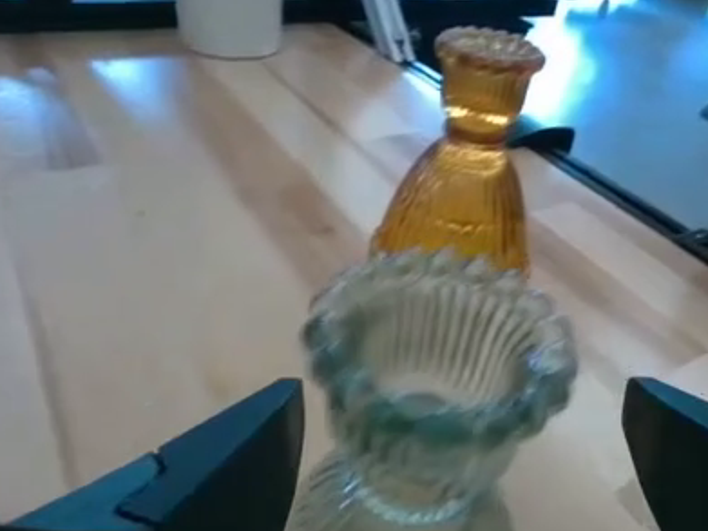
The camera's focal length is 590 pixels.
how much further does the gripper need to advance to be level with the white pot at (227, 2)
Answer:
0.368 meters
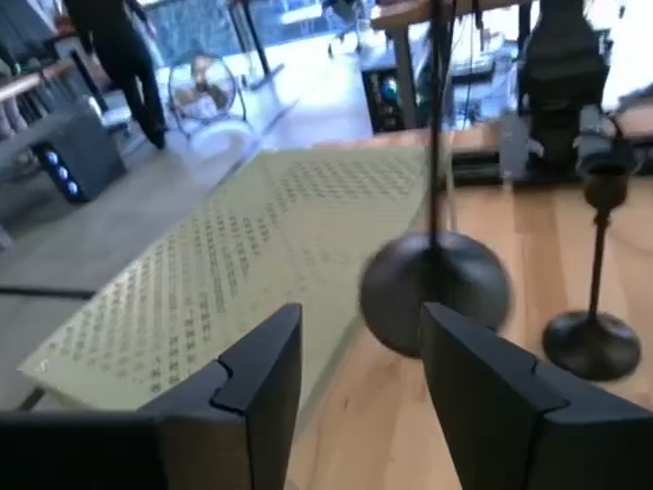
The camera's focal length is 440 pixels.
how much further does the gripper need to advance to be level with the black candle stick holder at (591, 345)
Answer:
0.205 meters
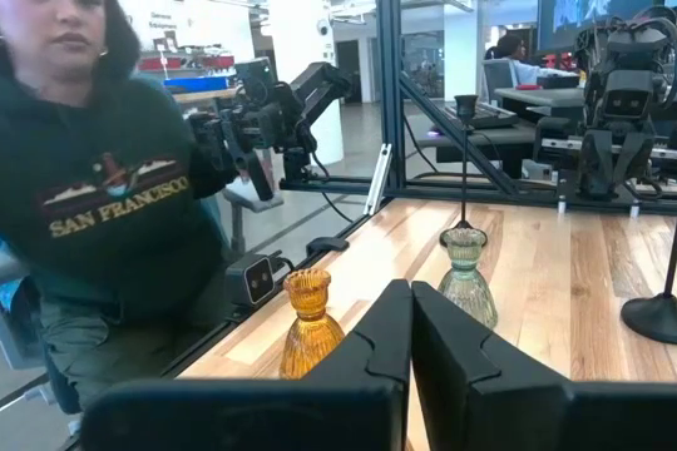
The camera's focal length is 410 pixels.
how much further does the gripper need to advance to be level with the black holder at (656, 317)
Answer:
0.234 meters
